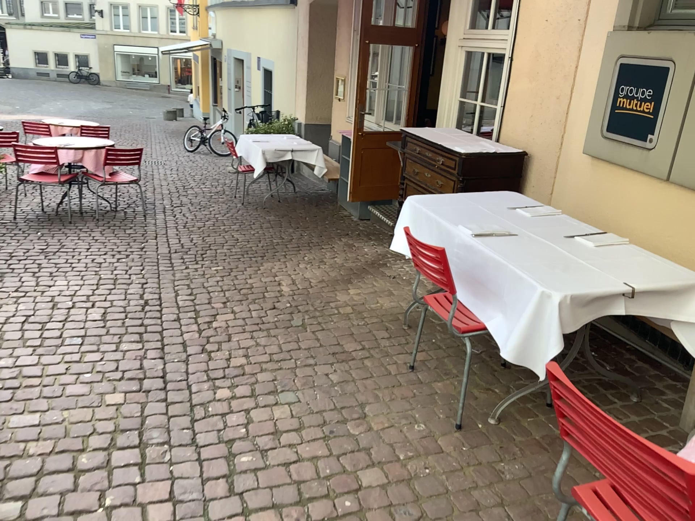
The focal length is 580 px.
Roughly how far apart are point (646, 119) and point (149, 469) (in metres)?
2.90

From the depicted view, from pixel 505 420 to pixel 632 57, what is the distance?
2079 millimetres

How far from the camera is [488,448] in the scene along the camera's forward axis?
227cm

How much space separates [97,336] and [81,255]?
1.75 meters

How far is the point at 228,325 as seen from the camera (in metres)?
3.41

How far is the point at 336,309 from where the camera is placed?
3.69 m

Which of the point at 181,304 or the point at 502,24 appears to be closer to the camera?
the point at 181,304

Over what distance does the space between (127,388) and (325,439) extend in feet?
3.26

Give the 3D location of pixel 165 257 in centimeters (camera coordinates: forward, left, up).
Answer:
(470, 142, 2)

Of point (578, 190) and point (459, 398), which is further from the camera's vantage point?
point (578, 190)

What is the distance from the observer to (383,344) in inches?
125

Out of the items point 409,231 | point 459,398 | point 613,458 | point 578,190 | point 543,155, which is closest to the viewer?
point 613,458

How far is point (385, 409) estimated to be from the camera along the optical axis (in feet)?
8.30

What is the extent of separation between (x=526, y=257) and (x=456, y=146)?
2.01 m

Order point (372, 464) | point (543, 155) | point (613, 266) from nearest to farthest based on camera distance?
point (372, 464) < point (613, 266) < point (543, 155)

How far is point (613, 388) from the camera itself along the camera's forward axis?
108 inches

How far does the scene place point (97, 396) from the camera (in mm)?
2578

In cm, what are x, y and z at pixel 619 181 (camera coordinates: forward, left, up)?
(329, -157, 45)

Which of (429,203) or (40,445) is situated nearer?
(40,445)

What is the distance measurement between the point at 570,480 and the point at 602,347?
115 cm

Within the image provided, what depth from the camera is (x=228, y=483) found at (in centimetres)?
206

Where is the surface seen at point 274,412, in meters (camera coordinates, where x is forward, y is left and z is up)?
(2.50, 0.29, -0.65)

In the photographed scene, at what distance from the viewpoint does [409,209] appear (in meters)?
3.30
